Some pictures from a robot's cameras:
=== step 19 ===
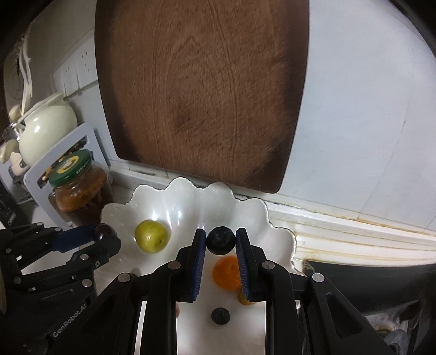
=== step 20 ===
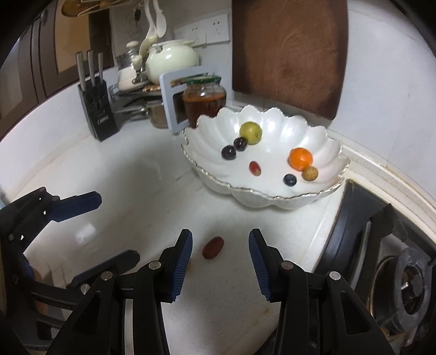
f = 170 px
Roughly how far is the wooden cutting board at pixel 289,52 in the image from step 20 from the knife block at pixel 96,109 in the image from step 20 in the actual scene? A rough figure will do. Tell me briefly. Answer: Straight line: 563 mm.
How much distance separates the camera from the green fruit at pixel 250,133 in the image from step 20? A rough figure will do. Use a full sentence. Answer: The camera is 322 mm from the green fruit at pixel 250,133 in the image from step 20.
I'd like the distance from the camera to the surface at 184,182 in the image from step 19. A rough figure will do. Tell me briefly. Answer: Around 247 mm.
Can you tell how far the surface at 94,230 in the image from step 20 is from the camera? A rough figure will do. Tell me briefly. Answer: 212 mm from the camera.
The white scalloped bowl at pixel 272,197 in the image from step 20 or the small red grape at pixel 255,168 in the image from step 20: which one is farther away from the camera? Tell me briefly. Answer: That's the small red grape.
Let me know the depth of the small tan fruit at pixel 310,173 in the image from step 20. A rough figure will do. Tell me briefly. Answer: 248 mm or so.
